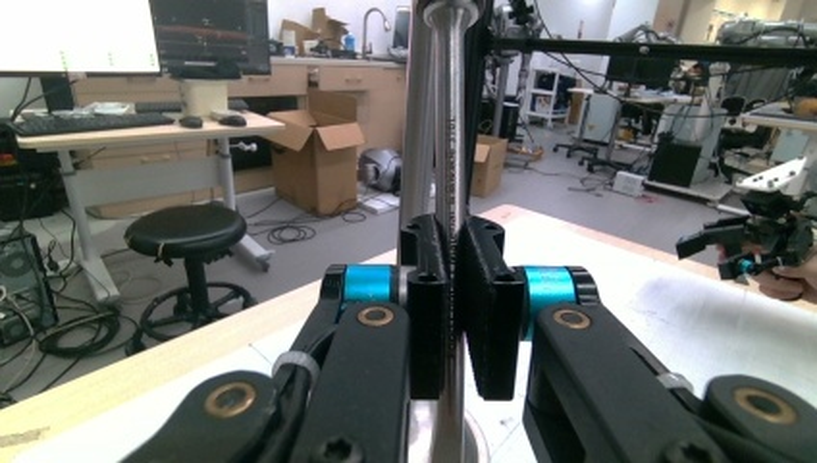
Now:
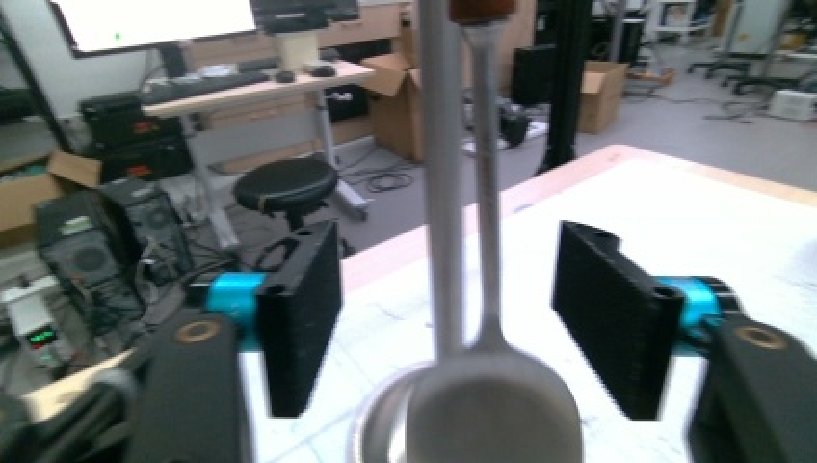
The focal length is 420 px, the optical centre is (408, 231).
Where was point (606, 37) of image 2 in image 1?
[489, 116]
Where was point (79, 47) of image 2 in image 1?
out of view
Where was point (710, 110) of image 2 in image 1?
[571, 183]
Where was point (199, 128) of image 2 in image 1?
[78, 166]
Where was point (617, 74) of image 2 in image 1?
[500, 147]
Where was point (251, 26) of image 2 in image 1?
[154, 68]
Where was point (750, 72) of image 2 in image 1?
[598, 155]
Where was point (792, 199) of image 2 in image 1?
[635, 251]
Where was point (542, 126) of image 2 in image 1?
[437, 188]
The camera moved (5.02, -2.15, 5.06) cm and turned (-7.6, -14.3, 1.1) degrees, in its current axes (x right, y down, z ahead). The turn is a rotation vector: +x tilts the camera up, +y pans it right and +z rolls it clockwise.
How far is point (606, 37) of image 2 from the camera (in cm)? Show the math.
Same point in image 1: (489, 116)
Lens distortion: small
Without the rotation = (489, 116) rotated by (7.6, 14.3, -1.1) degrees = (610, 37)
Disparity in x = 610 − 606 = 4 px, too small to triangulate
Depth by eye ≈ 352.2 cm
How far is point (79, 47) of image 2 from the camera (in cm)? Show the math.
Same point in image 1: out of view, so can't triangulate
Depth by eye ≈ 133.7 cm
